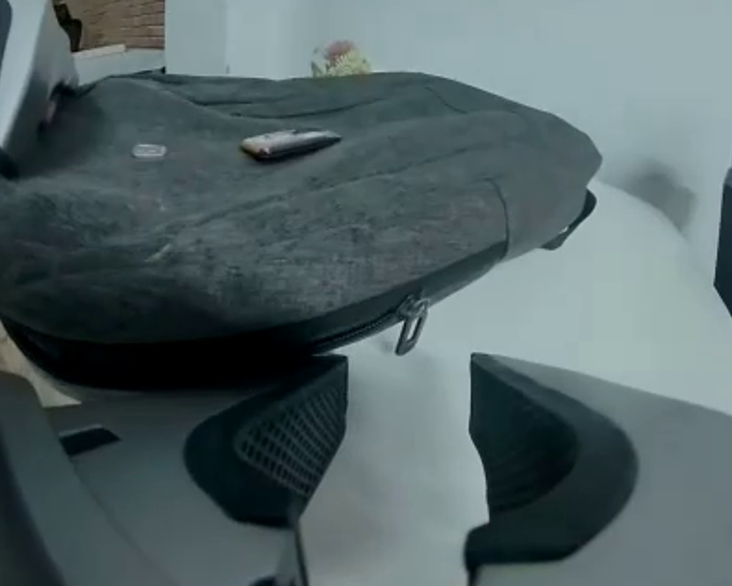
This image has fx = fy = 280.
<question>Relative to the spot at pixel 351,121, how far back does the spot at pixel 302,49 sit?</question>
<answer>39.4 cm</answer>
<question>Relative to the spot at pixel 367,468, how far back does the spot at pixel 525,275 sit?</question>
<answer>8.2 cm</answer>
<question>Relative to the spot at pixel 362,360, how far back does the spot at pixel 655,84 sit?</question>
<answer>15.6 cm</answer>
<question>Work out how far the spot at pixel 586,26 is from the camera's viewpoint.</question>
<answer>29.9 cm</answer>
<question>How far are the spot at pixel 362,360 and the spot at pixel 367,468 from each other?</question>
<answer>4.8 cm</answer>
